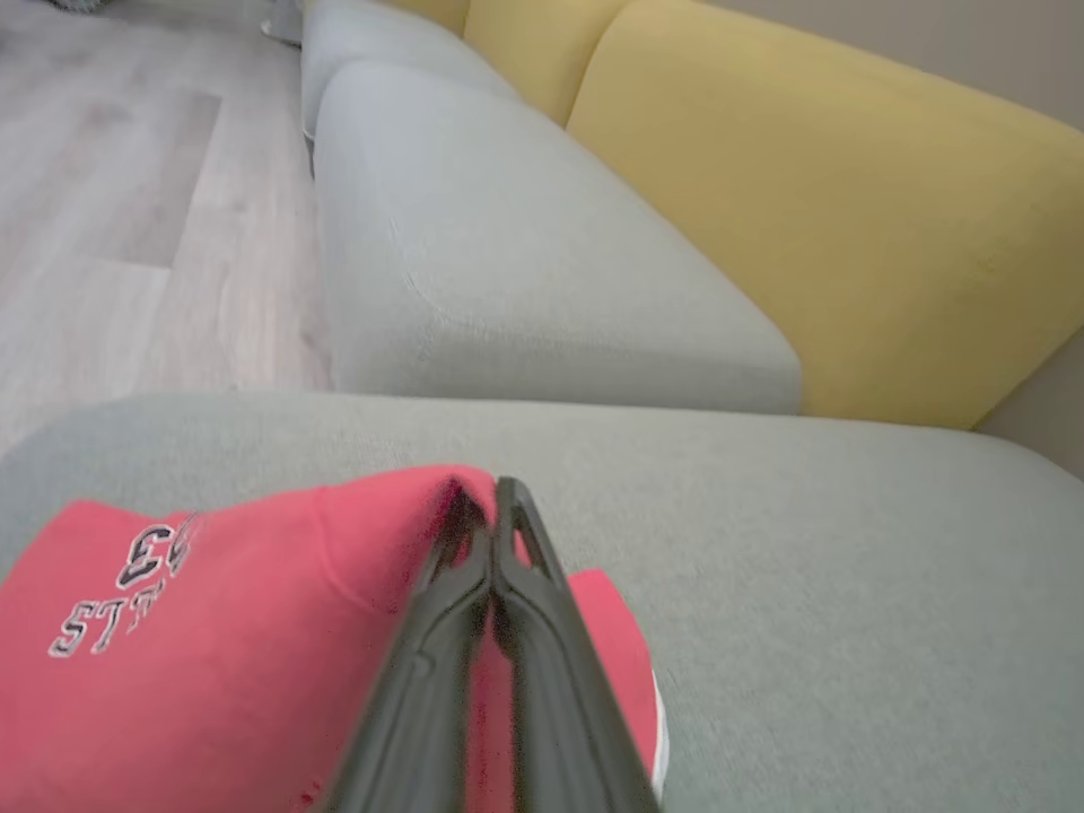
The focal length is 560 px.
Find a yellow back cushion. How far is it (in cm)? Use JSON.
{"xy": [918, 218], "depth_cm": 65.1}
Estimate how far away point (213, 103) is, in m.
1.822
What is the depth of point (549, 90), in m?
1.547
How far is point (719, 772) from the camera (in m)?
0.255
